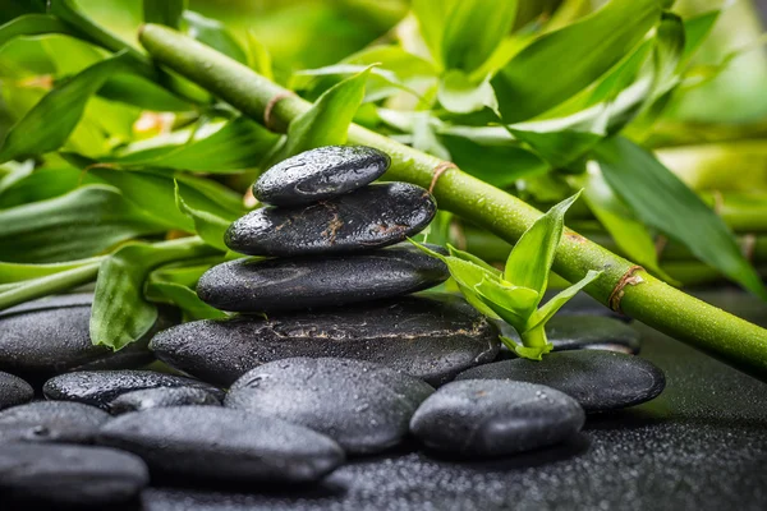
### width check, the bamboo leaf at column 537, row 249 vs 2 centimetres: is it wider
Nope.

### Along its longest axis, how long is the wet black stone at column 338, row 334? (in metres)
0.085

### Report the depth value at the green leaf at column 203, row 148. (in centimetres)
37.0

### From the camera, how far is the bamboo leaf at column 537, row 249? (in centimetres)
29.2

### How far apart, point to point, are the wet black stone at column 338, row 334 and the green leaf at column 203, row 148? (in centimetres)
9.4

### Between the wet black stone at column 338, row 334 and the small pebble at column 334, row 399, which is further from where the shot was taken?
wet black stone

